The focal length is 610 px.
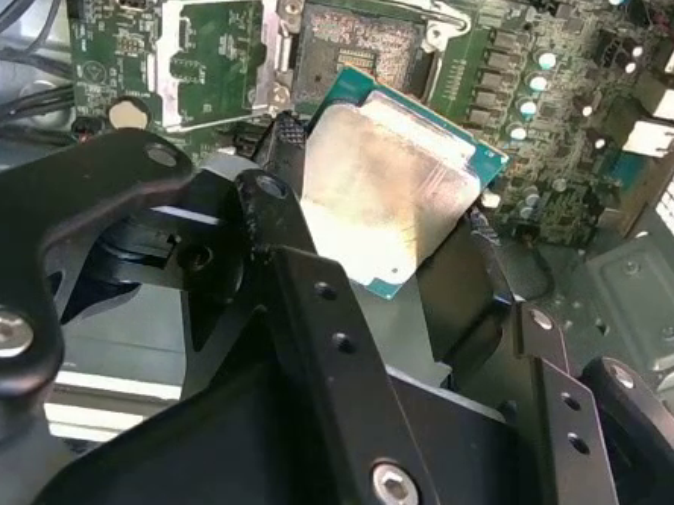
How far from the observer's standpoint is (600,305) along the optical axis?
29.8cm

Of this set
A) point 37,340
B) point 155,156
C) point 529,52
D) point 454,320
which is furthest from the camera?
point 529,52

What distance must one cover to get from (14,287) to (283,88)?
0.254 metres

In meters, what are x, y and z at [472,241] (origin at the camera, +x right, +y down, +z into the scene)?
(0.031, -0.003, 0.140)

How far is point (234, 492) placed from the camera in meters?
0.062

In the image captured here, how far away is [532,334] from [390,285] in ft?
0.175

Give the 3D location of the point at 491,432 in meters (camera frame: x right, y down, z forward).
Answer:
(0.022, 0.026, 0.087)

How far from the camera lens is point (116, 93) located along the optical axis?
31.3cm

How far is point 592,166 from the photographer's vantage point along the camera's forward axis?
13.15 inches

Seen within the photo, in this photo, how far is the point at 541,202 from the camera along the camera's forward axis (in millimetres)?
350

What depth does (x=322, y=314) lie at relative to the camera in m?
0.081

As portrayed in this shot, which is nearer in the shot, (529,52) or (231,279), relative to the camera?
(231,279)

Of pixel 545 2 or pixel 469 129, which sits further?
pixel 469 129

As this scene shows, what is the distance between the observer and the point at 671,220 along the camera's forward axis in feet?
0.965

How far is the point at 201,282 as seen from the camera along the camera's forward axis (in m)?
0.108

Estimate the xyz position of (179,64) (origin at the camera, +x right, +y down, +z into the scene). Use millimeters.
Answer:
(-80, -96, 303)

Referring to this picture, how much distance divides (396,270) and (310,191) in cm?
3.2

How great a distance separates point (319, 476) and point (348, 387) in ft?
0.037

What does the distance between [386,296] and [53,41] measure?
25.3cm

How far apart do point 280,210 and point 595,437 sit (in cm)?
6.1

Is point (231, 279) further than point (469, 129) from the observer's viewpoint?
No

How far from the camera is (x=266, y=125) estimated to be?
1.058 feet

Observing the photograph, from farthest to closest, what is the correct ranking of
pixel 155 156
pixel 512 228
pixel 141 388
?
pixel 512 228 > pixel 141 388 > pixel 155 156
